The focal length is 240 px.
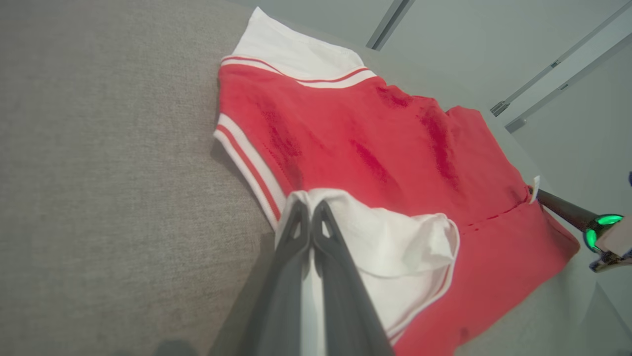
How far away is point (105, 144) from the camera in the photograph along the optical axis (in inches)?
4.52

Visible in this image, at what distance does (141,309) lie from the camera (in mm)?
92

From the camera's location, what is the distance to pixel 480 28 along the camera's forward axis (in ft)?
2.45

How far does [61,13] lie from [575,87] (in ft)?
4.95

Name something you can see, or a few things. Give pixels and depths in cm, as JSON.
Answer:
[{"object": "floor", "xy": [493, 44], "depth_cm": 81.9}]

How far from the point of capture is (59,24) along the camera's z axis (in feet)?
0.45

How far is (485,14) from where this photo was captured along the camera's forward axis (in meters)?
0.71

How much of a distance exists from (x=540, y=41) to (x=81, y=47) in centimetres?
130.7

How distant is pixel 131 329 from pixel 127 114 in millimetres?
106

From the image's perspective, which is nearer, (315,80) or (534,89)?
(315,80)

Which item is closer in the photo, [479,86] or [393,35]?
[393,35]

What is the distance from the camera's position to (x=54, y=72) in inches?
4.75

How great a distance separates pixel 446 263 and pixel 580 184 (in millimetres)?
1323

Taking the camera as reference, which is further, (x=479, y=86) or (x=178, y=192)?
(x=479, y=86)

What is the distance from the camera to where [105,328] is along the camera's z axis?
85 mm

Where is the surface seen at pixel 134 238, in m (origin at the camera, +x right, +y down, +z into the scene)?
(-0.078, 0.021, 0.102)

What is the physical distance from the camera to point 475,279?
6.68 inches

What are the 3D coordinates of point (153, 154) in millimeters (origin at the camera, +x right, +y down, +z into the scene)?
(-84, -18, 123)
